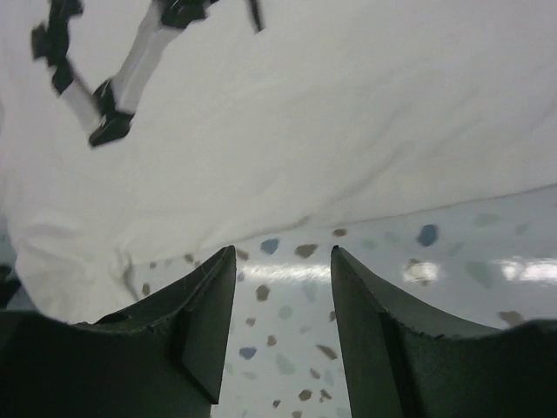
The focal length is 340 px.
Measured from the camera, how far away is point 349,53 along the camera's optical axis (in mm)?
231

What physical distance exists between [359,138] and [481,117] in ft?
0.241

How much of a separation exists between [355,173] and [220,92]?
13.4 centimetres

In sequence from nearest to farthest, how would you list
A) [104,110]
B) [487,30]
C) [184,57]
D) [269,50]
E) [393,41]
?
[487,30] → [393,41] → [269,50] → [184,57] → [104,110]

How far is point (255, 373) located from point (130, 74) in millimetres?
306

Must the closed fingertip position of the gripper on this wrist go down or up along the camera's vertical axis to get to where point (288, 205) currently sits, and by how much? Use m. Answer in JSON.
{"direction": "up", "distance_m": 0.025}

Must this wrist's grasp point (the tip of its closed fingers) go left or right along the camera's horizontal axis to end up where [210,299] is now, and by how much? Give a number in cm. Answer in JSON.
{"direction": "left", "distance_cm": 2.0}

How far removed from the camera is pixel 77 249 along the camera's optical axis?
408 millimetres

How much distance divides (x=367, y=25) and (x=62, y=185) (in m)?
0.382

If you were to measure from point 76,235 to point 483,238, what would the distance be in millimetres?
421

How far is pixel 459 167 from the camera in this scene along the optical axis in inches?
8.19

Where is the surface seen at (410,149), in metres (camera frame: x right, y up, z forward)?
(0.081, 0.042, 0.220)

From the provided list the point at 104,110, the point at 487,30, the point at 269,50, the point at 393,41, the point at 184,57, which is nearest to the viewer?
the point at 487,30

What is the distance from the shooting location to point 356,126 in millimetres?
235

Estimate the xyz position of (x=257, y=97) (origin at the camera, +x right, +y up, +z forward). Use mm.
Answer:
(-22, 92, 268)

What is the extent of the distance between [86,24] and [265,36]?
0.223m

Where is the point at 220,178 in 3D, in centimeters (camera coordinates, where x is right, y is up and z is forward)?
(-5.6, 3.1, 29.4)

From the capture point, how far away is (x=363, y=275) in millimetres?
107

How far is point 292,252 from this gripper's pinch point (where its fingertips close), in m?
0.121

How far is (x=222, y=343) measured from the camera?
0.118 meters

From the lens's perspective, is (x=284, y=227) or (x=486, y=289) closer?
(x=486, y=289)

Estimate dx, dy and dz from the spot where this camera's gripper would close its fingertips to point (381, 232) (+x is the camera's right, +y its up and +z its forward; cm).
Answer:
(6.7, 0.5, 8.6)

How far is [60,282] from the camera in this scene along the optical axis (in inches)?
17.10

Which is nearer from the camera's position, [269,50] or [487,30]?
[487,30]

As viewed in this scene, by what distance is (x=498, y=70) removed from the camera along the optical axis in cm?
19.3

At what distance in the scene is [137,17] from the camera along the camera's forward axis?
0.317 m

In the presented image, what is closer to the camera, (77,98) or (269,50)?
(269,50)
